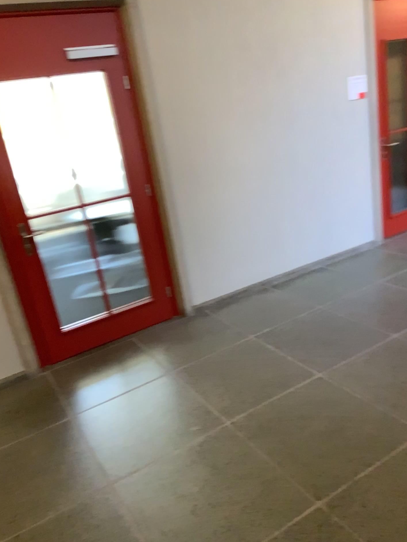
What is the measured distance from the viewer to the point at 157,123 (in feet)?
11.3

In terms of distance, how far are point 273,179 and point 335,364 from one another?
1893 millimetres

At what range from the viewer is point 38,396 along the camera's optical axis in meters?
3.02

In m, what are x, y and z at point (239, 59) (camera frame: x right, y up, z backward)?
(0.29, 1.71, -3.66)

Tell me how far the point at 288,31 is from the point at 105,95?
5.49ft

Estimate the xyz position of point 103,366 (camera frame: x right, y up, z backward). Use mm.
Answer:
(-717, -687, -3270)

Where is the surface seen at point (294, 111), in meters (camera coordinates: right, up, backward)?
(0.82, 1.43, -4.06)

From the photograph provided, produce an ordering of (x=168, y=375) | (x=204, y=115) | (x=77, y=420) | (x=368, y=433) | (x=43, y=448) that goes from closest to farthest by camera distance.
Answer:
(x=368, y=433), (x=43, y=448), (x=77, y=420), (x=168, y=375), (x=204, y=115)

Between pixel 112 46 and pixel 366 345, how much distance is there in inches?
105

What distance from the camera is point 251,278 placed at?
166 inches

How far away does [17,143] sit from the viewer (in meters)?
3.01

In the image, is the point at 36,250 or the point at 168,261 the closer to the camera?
the point at 36,250

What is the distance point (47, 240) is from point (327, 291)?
230 centimetres

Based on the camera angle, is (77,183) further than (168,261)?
No

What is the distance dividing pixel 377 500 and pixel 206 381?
125cm

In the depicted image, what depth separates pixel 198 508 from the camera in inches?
77.4

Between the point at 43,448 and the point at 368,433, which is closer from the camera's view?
the point at 368,433

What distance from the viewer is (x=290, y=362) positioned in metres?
2.95

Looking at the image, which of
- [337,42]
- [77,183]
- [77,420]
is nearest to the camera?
[77,420]

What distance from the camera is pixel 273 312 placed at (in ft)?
12.1

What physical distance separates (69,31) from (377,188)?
3.19m

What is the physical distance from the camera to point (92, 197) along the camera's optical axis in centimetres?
331

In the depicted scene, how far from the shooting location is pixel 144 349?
3435 millimetres
